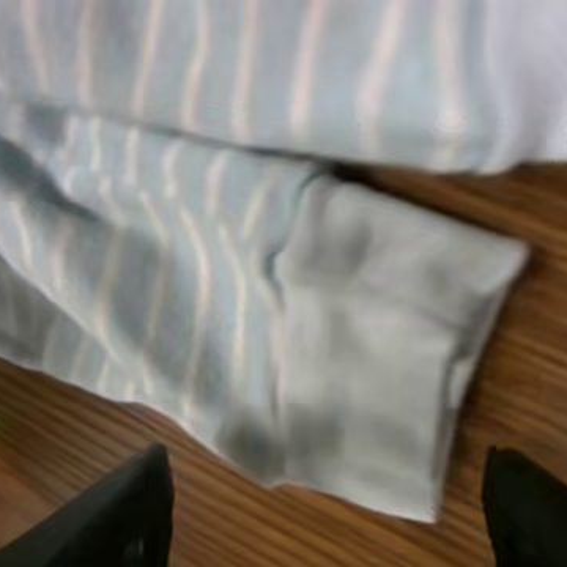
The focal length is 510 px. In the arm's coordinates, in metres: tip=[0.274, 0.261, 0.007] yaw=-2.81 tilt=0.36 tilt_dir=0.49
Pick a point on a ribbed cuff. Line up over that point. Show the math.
Ribbed cuff: at (396, 276)
Spot straight below the gripper: (355, 436)
Offset right in the picture ≈ 0.006 m
Offset up in the picture ≈ 0.037 m
Picture right, in the arm's axes = (cos(yaw), sin(yaw)) = (cos(-2.81), sin(-2.81)) = (-0.946, -0.326)
Picture up, in the arm's axes = (-sin(yaw), cos(yaw)) = (0.326, -0.946)
Move = offset right * picture right + offset up * picture up = 0.006 * (-0.946, -0.326) + 0.037 * (0.326, -0.946) = (0.006, -0.037) m
Goal = tip + move = (0.274, 0.261) + (0.006, -0.037) = (0.280, 0.224) m
Length of the move = sqrt(0.006^2 + (-0.037)^2) = 0.037 m
Lined up before the move (within 0.02 m)? 0.037 >= 0.02, so no
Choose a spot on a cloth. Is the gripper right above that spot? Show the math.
Cloth: at (101, 229)
Spot straight below the gripper: (355, 436)
Offset right in the picture ≈ -0.055 m
Offset up in the picture ≈ 0.036 m
Picture right, in the arm's axes = (cos(yaw), sin(yaw)) = (cos(-2.81), sin(-2.81)) = (-0.946, -0.326)
Picture up, in the arm's axes = (-sin(yaw), cos(yaw)) = (0.326, -0.946)
Move = offset right * picture right + offset up * picture up = -0.055 * (-0.946, -0.326) + 0.036 * (0.326, -0.946) = (0.064, -0.016) m
Goal = tip + move = (0.274, 0.261) + (0.064, -0.016) = (0.338, 0.245) m
Length of the move = sqrt(0.064^2 + (-0.016)^2) = 0.066 m
Lined up (within 0.02 m)? 0.066 >= 0.02, so no
